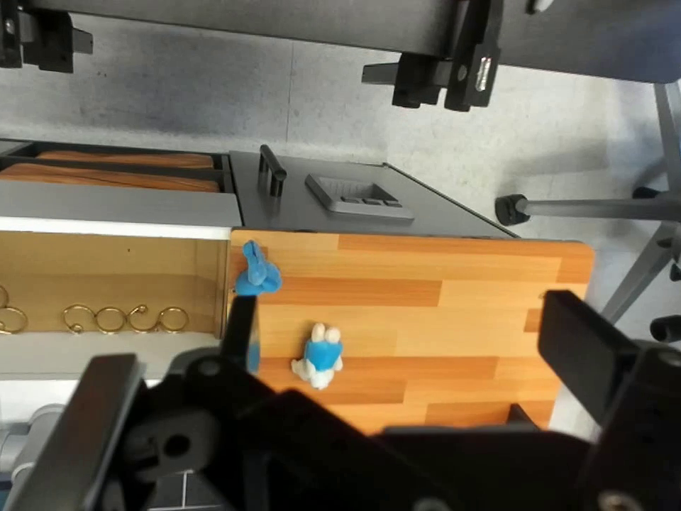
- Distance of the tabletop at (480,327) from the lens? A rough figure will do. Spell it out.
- Sixty centimetres.
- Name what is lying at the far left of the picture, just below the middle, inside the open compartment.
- They are gold-coloured metal hooks or rings.
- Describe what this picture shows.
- A black gripper hovers over a wooden board with a blue figure and a small white and blue plush toy on it, next to an open compartment holding gold hooks, with a grey floor and chair legs beyond.
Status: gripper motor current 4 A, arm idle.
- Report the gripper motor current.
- 4 A
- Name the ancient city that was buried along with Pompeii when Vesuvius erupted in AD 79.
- Herculaneum was buried along with Pompeii.
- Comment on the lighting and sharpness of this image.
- Brightly lit, slightly soft focus
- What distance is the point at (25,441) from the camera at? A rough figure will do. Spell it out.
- Fifty centimetres.
